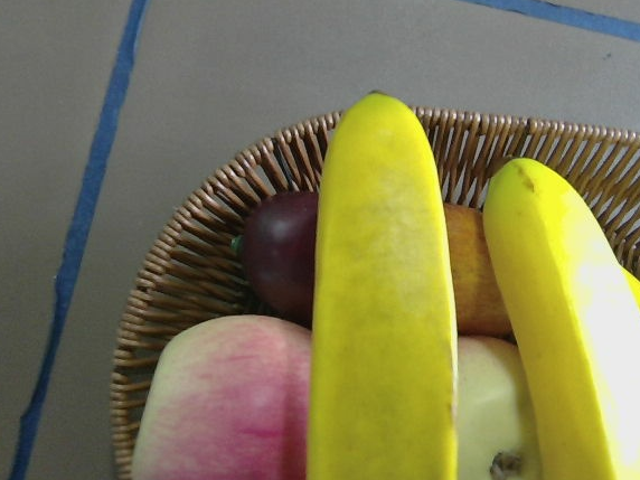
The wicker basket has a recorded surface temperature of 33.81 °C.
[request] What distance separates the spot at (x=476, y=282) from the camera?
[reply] about 7.5 inches
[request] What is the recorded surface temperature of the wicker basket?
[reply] The recorded surface temperature of the wicker basket is 33.81 °C.
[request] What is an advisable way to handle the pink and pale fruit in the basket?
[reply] Grasp it gently to avoid bruising.
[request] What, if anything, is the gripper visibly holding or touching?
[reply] No gripper is visible in the photo.
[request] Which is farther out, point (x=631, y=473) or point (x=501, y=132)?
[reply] point (x=501, y=132)
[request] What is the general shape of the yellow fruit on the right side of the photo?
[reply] Elongated with a tapered end.
